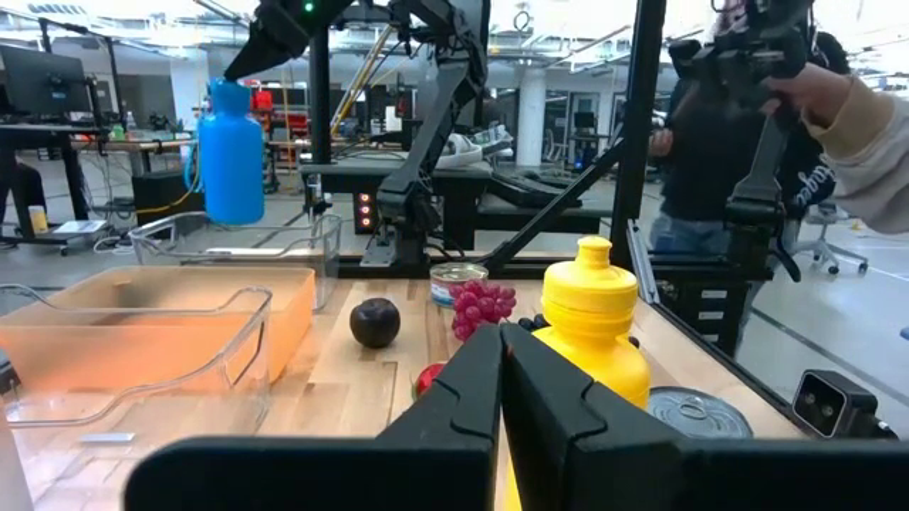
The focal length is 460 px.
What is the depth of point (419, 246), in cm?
78.7
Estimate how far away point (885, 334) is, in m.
2.609
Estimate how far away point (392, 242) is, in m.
0.866
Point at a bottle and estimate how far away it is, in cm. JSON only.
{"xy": [229, 128], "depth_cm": 57.6}
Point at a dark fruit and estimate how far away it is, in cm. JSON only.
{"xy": [374, 314], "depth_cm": 52.3}
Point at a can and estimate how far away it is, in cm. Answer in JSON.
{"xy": [449, 274], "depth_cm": 67.3}
